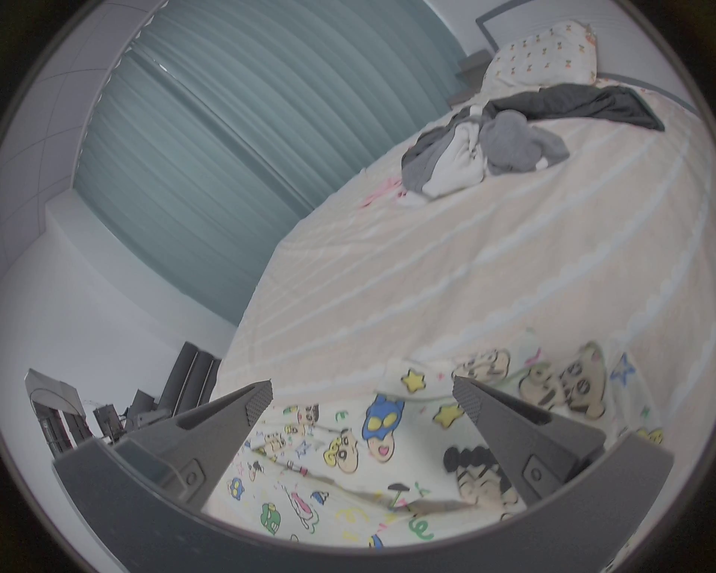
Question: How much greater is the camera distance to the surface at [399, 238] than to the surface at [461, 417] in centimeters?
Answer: Approx. 24.0 centimetres.

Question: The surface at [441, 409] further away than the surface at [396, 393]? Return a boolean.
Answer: False

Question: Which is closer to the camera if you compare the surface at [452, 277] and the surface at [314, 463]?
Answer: The surface at [314, 463].

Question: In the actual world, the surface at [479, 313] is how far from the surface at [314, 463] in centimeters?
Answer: Approx. 23.0 centimetres.

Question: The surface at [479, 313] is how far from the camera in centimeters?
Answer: Approx. 17.3 centimetres.

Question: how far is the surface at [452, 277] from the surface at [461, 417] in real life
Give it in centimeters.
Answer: Approx. 16.0 centimetres.

